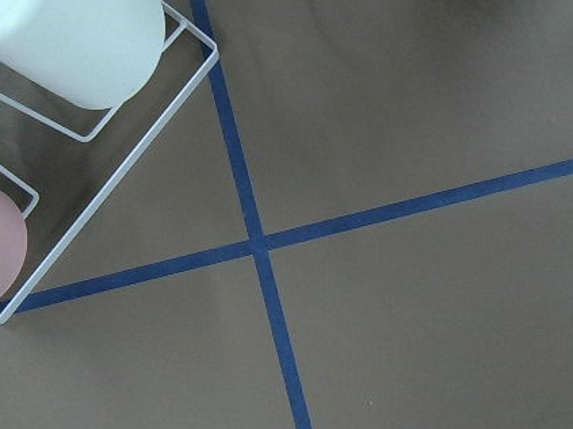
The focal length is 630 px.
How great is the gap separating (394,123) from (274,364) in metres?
0.18

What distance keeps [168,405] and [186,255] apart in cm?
9.8

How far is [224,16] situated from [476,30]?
171 mm

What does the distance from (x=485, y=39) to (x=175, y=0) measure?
0.695 ft

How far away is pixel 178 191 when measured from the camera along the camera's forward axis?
1.380ft

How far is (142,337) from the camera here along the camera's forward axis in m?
0.41

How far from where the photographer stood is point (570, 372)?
40.1 cm

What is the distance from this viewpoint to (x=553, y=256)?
0.41 m

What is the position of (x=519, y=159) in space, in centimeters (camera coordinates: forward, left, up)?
(42.2, -15.5, 3.7)

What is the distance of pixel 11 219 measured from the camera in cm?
34.4

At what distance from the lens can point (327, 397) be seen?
0.40 metres

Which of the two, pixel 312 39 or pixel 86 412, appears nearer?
pixel 86 412

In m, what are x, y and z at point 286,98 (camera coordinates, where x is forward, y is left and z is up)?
(0.429, 0.000, 0.078)

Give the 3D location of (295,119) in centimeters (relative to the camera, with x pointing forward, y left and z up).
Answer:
(42.7, -0.6, 6.3)

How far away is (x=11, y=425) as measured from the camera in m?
0.40

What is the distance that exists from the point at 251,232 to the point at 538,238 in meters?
0.19

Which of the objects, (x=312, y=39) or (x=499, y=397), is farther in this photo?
(x=312, y=39)

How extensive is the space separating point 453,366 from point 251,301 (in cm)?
13.8

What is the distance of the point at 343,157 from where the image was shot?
423 millimetres

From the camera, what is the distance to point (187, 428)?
0.40 m
